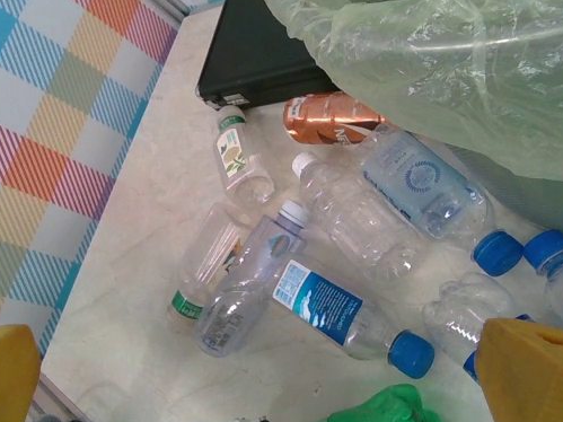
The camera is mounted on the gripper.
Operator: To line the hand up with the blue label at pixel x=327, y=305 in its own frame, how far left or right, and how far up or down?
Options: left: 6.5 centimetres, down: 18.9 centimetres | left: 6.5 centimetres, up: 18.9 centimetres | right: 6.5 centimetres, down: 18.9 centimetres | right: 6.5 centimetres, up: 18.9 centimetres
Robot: right: 6.5 centimetres, down: 18.9 centimetres
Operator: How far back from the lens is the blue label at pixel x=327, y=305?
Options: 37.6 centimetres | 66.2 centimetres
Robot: 37.6 centimetres
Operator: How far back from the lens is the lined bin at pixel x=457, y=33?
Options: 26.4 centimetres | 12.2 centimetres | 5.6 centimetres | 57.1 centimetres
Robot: 12.2 centimetres
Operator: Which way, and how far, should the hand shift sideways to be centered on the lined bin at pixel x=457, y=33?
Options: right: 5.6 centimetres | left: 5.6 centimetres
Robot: right: 5.6 centimetres
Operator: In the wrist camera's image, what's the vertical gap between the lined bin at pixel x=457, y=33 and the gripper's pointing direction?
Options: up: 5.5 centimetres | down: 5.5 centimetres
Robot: up: 5.5 centimetres
